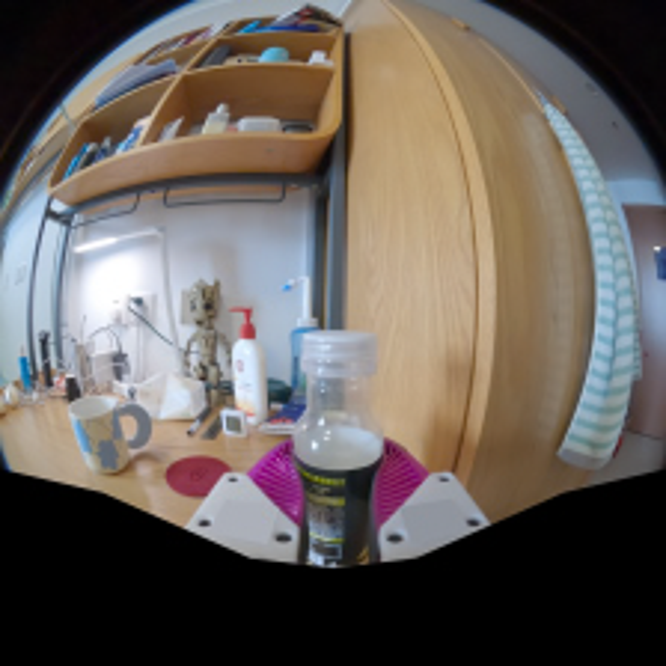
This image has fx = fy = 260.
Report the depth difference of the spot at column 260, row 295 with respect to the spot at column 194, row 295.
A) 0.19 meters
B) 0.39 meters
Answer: A
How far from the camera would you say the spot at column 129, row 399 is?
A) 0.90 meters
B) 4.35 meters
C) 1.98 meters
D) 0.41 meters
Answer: D
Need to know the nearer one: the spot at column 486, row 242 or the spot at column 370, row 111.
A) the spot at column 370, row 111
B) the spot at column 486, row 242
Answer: B
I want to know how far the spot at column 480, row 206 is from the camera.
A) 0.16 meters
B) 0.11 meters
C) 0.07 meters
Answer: A
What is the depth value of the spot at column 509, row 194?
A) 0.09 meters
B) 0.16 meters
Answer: B
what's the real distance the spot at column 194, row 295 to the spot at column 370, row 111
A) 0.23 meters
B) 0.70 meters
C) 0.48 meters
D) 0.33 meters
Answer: C
